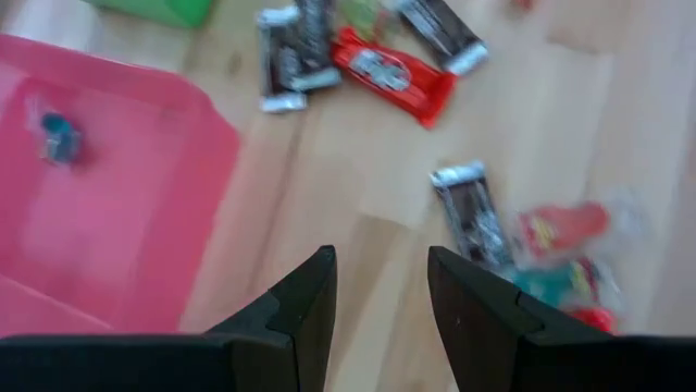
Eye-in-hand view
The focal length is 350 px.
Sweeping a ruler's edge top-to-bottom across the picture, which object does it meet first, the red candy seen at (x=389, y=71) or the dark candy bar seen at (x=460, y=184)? the red candy
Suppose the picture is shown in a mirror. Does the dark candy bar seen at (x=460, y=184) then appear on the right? no
